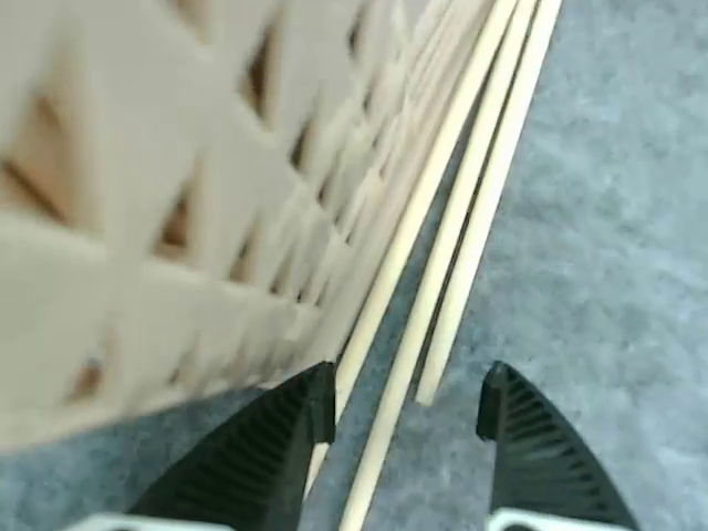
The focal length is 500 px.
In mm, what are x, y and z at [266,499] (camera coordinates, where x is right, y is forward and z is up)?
(-17, 82, -38)

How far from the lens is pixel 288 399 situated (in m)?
0.108

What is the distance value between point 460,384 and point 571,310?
0.037m

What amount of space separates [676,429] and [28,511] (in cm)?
18.7

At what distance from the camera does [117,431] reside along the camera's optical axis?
0.145 metres

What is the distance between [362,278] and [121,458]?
3.42 inches

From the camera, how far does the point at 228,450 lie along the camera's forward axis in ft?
0.300

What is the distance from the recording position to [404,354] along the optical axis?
5.56 inches

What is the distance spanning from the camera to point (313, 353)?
14.8 centimetres

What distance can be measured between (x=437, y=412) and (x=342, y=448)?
0.095 ft

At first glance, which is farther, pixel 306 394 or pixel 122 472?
pixel 122 472

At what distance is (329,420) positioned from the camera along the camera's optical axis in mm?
119

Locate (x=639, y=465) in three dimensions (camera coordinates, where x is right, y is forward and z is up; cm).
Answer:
(7.4, 13.7, -5.4)

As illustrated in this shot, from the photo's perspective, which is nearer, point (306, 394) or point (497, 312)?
point (306, 394)

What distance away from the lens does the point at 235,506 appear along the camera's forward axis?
0.262ft

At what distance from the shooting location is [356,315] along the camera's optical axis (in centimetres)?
14.6

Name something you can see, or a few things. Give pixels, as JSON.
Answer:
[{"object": "basket wall", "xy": [167, 221]}]
